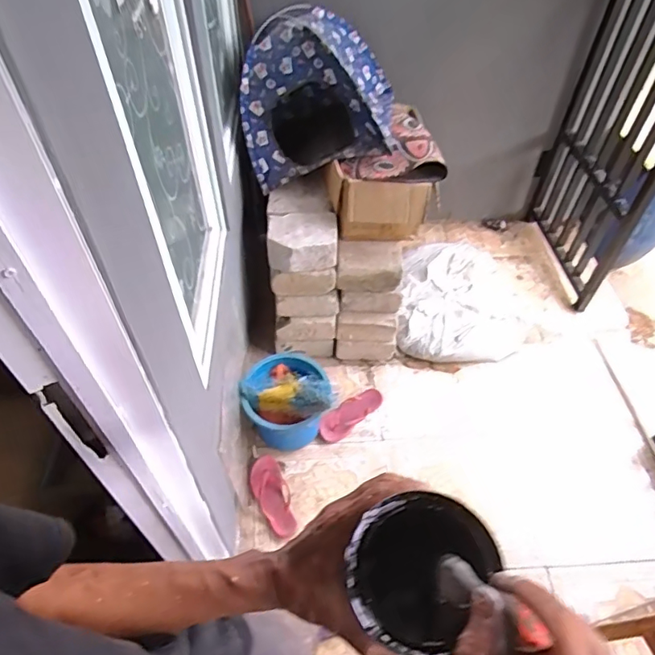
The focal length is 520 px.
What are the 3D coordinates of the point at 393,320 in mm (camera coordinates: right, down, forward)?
(210, -22, 1673)

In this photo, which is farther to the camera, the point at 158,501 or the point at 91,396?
the point at 158,501

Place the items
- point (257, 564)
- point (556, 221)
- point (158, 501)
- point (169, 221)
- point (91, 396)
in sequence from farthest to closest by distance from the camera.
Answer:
point (556, 221)
point (169, 221)
point (158, 501)
point (91, 396)
point (257, 564)

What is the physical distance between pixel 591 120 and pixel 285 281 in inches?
45.12

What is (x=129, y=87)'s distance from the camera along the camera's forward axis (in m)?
0.706

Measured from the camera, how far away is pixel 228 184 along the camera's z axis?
4.534 feet

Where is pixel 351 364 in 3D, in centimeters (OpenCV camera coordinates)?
(8.0, 12.4, 176.6)

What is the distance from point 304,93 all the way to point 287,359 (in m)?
0.867

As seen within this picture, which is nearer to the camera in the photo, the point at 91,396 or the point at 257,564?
the point at 257,564

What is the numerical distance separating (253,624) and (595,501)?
1295mm

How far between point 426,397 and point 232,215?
33.45 inches

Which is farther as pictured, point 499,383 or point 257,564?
point 499,383

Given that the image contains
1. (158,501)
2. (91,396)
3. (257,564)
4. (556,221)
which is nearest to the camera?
(257,564)

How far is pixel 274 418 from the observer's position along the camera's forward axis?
55.56 inches

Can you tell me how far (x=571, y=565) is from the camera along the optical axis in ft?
4.711

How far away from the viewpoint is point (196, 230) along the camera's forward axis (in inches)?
43.01

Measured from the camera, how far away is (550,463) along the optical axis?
5.377 feet

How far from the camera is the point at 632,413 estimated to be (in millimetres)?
1681

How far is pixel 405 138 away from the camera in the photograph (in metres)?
1.540

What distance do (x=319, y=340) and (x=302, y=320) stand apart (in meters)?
0.099

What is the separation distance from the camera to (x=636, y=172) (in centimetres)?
156.5

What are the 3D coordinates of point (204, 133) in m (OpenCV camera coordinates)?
(-0.278, -0.438, 1.184)

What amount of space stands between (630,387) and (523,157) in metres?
0.933
